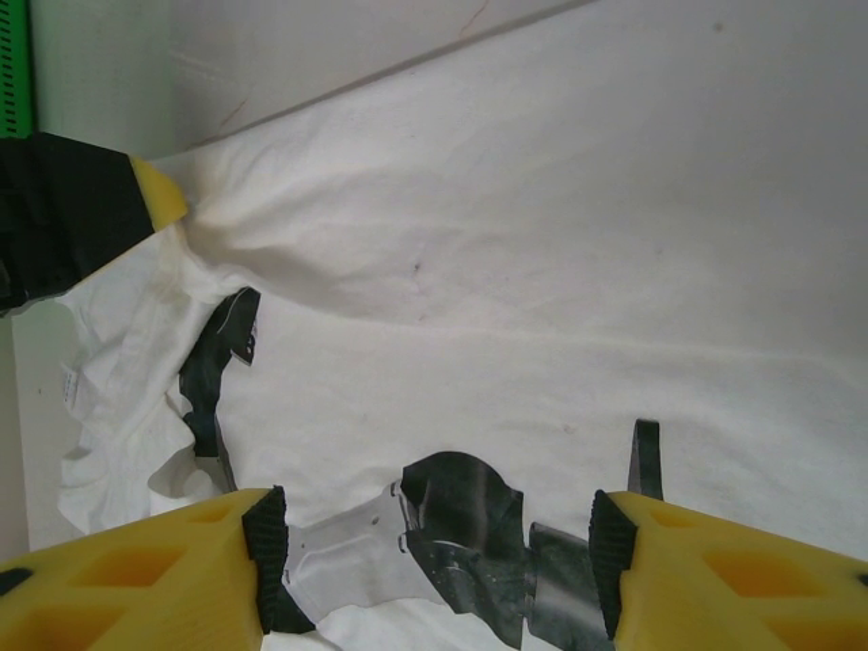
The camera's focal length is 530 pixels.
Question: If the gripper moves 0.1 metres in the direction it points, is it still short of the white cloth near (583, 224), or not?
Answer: No

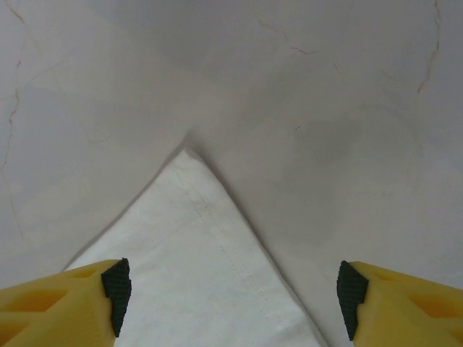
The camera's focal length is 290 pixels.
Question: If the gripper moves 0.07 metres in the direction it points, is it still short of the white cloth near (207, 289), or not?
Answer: No

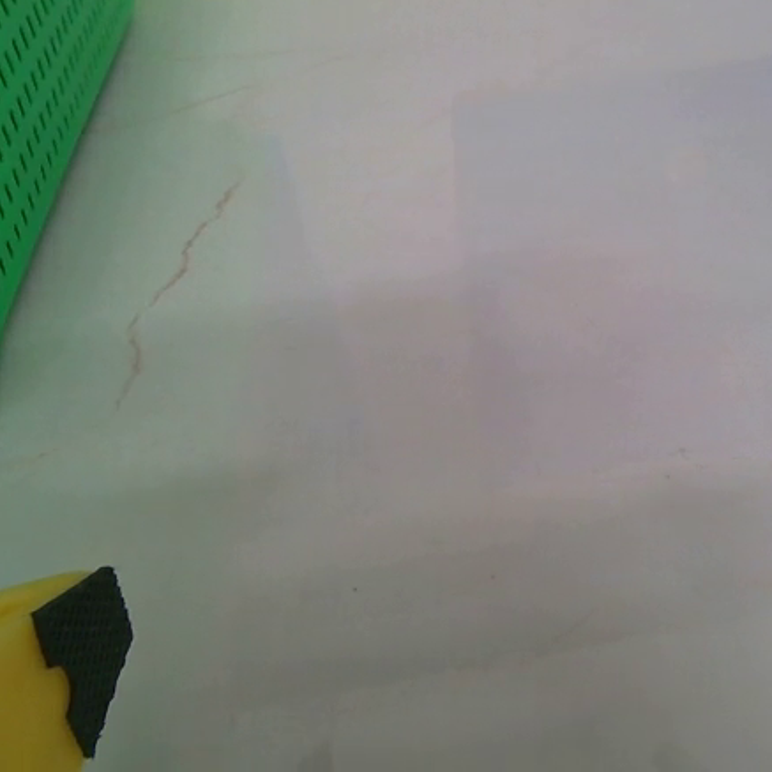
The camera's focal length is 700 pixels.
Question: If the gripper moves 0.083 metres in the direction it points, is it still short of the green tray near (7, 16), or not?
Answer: Yes

